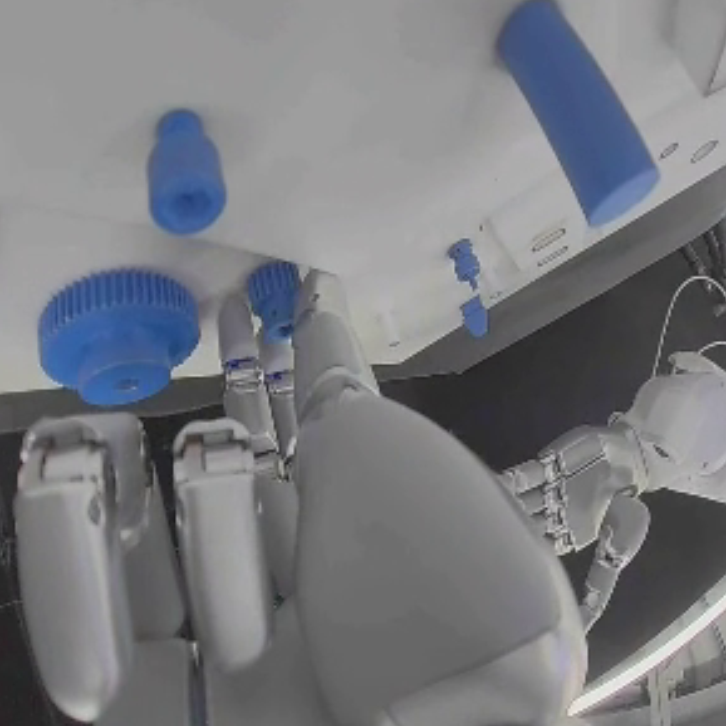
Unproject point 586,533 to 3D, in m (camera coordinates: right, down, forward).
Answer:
(0.203, 0.123, 0.251)

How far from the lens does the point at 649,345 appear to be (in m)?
0.687

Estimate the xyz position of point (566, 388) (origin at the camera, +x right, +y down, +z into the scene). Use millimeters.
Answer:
(547, 50, 812)

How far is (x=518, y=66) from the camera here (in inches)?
2.64

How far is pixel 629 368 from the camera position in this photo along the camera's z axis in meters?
0.712

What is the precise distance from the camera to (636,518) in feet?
0.736

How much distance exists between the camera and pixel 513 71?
6.9cm

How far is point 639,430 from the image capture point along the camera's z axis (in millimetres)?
245

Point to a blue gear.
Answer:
[116,332]

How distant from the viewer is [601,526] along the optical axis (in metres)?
0.245

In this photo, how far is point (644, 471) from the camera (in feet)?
0.789

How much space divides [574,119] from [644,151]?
0.016 metres

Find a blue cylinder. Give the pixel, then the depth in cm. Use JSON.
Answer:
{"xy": [571, 106], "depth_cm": 5.9}

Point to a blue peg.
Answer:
(184,169)
